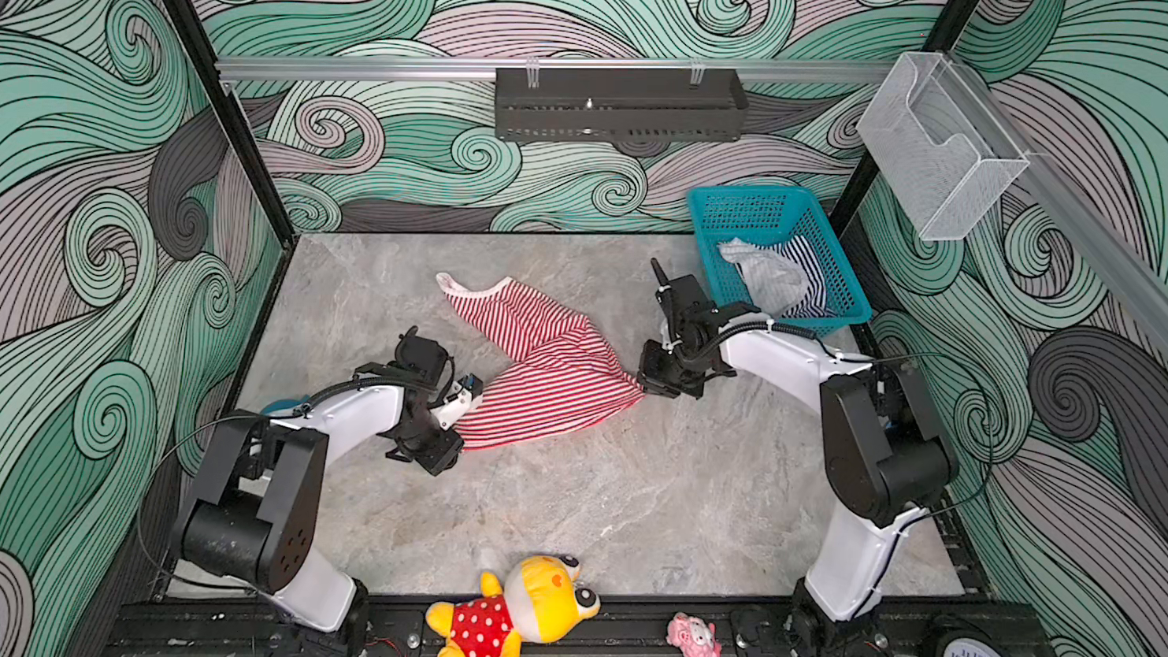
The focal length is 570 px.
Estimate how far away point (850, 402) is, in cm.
49.9
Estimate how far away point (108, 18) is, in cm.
75.8
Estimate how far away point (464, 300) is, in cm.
110.1
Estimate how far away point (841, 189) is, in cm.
117.5
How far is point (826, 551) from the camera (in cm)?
62.9
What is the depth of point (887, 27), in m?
0.93
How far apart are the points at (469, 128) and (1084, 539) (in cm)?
107.5
